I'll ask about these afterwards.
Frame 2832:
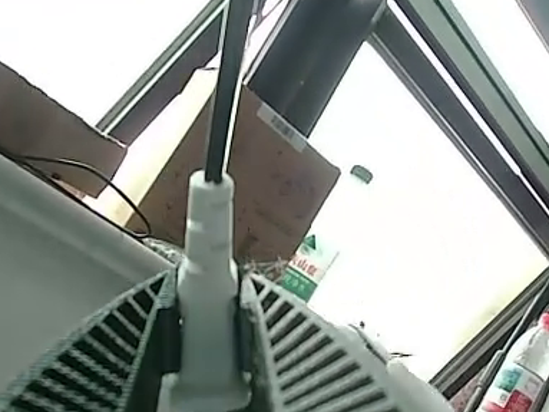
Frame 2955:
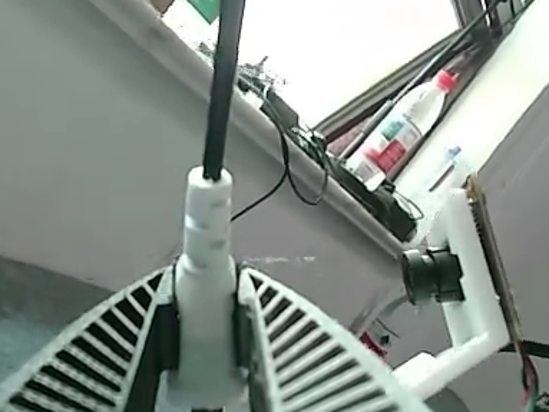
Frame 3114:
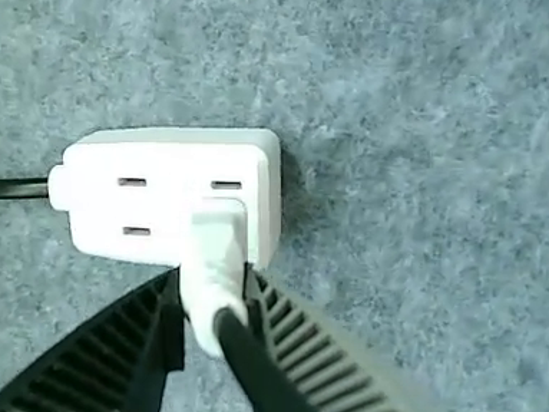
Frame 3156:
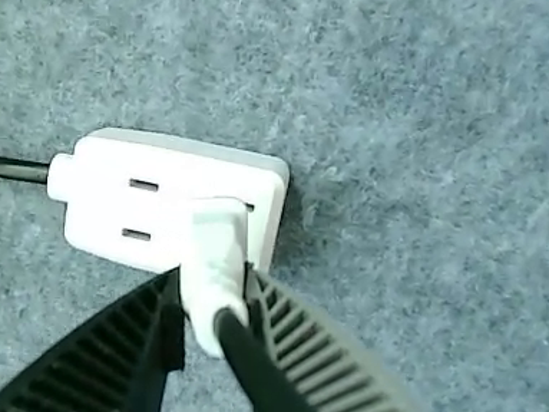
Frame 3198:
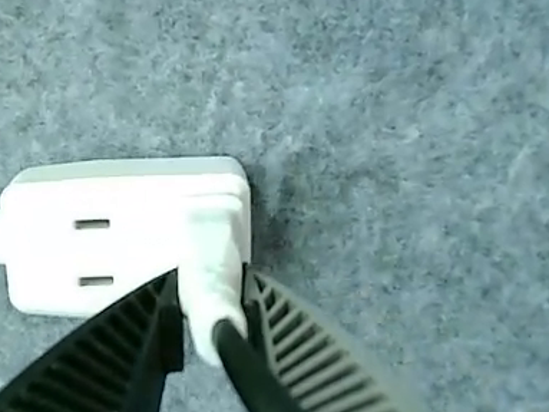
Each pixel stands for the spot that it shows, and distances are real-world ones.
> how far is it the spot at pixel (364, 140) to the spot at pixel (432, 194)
About 1.7 cm
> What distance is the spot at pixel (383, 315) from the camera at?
About 13.7 cm
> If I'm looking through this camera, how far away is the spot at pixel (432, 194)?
About 12.6 cm
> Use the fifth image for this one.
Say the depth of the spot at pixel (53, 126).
About 12.2 cm
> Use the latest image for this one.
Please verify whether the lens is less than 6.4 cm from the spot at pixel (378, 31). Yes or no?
No
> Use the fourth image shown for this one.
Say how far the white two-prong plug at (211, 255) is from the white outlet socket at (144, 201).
About 3.0 cm
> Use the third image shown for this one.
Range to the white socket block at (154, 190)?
About 14.7 cm
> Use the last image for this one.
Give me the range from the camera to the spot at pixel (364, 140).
About 12.2 cm
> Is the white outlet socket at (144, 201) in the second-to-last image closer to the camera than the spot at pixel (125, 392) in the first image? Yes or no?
No
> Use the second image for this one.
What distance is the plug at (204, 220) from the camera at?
About 12.2 cm
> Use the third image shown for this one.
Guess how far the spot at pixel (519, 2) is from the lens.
About 14.1 cm
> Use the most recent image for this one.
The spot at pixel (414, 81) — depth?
About 11.7 cm
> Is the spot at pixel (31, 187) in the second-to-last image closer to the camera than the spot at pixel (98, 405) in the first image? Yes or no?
No
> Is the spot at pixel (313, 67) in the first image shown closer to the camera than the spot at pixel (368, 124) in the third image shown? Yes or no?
No
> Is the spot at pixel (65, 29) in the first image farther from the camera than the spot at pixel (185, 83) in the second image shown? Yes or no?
Yes
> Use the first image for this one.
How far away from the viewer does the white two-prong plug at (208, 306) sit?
About 12.5 cm
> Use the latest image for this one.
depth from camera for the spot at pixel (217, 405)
About 14.7 cm
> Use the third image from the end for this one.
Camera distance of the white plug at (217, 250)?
About 12.8 cm
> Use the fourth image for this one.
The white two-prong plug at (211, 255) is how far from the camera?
About 12.6 cm
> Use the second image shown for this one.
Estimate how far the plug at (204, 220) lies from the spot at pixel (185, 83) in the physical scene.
About 51.9 cm
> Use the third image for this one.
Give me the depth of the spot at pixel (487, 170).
About 15.4 cm
